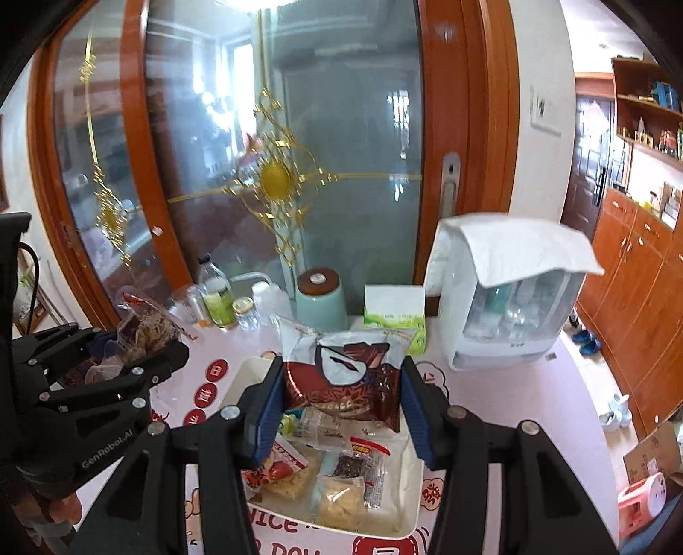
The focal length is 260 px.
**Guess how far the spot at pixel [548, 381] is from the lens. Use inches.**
16.1

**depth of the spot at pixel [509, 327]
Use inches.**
15.2

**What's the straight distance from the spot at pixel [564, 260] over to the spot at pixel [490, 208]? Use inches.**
7.6

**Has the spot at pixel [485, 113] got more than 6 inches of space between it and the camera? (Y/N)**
Y

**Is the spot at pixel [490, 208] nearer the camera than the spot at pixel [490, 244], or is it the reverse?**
spot at pixel [490, 244]

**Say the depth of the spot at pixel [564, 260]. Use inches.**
11.5

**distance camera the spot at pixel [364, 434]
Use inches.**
14.2

